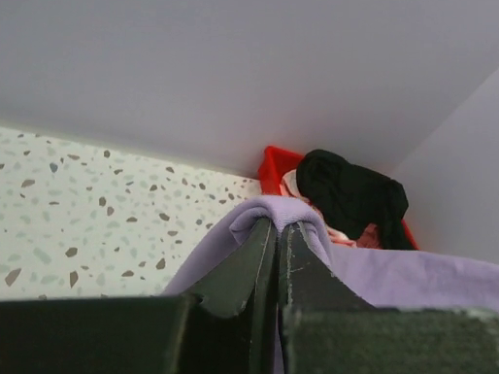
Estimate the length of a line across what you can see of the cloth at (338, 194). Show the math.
True size ≈ 27.3 cm
Edge pixels: (297, 176), (400, 221)
Size in pixels = √((400 - 297)² + (221 - 176)²) = 112 px
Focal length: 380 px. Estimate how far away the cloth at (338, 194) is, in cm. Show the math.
Distance = focal length · true size / size in pixels = 380 · 27.3 / 112 = 92.6 cm
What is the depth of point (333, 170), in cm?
97.1
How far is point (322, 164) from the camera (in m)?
0.952
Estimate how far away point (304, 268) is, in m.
0.090
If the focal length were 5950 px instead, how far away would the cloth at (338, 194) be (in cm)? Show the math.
Distance = focal length · true size / size in pixels = 5950 · 27.3 / 112 = 1450.3 cm
